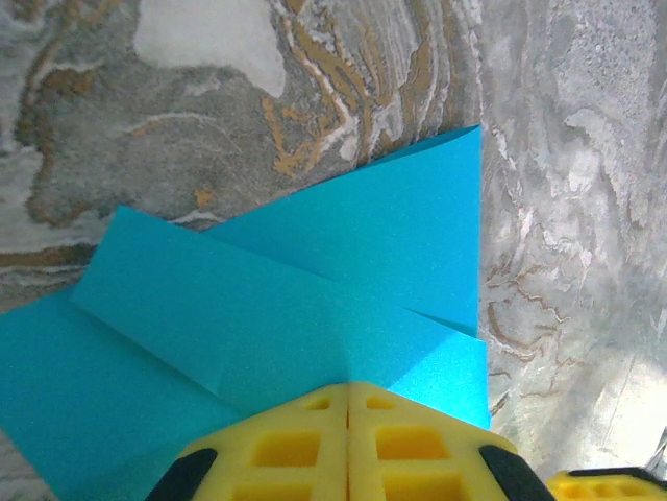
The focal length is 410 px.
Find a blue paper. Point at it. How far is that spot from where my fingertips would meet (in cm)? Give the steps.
Where the fingertips would meet: pixel (344, 405), depth ≈ 9.3 cm
Blue paper: pixel (257, 329), depth ≈ 7.2 cm
Forward = object depth - fingertip depth = 7.2 - 9.3 = -2.1 cm
Right of the fingertips ≈ -1.5 cm
Down from the fingertips ≈ -2.1 cm
Total distance = √(forward² + right² + down²) = √((-2.1)² + (-1.5)² + (-2.1)²) = 3.3 cm
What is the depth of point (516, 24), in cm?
9.6
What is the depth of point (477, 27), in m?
0.088
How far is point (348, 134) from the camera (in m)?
0.074
